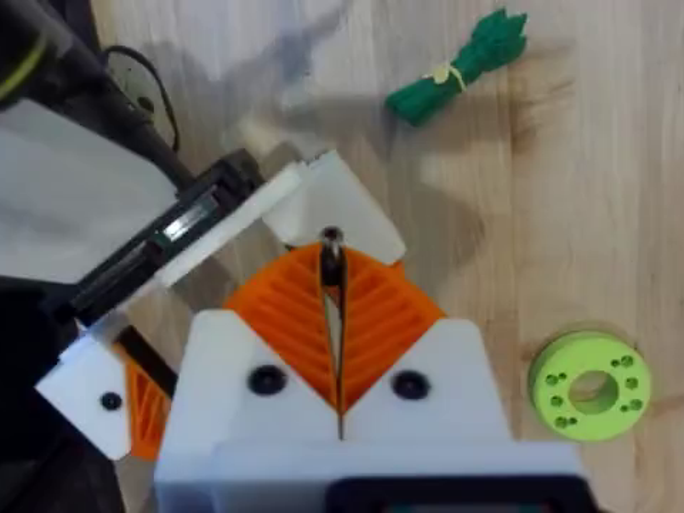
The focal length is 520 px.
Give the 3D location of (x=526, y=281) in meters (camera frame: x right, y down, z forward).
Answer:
(0.143, 0.019, 0.407)

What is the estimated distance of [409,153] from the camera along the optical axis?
0.38 m

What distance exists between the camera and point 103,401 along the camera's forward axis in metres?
0.24

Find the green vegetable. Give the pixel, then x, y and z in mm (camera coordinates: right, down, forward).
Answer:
(456, 64), at (77, -128, 348)

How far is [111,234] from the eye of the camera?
193mm

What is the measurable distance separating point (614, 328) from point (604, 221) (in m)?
0.09

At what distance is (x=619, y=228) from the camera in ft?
1.29

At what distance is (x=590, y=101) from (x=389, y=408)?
32.9 cm

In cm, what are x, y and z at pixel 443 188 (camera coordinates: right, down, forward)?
(7.6, -5.1, 39.0)

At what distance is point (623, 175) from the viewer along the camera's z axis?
38.4 cm

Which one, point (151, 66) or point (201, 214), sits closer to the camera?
point (201, 214)

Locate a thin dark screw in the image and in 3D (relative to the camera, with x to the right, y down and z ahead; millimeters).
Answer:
(332, 268), at (-3, 4, 183)

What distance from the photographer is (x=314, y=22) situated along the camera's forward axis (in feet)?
1.19

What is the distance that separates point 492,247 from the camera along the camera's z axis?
0.40 m

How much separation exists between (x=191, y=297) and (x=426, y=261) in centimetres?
19.0

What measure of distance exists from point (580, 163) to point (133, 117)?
0.31m

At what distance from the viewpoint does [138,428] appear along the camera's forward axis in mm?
249

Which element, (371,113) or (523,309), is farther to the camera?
(523,309)

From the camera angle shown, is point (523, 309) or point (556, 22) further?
point (523, 309)
